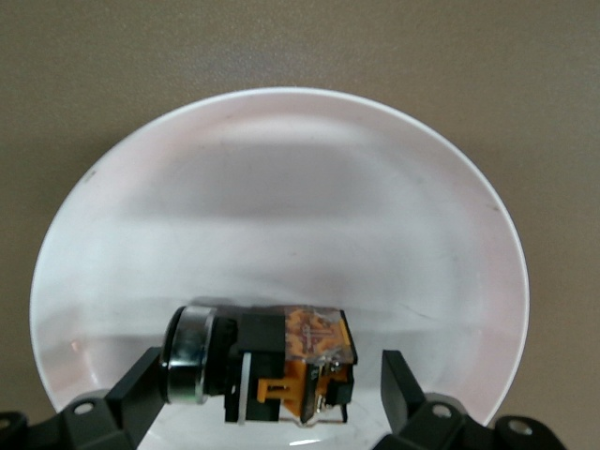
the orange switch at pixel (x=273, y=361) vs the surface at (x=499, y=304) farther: surface at (x=499, y=304)
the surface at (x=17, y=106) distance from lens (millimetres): 125
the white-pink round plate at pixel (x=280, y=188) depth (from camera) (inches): 5
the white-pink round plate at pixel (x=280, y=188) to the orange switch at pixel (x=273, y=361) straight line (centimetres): 6
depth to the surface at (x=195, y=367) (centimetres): 12
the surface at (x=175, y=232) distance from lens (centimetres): 14
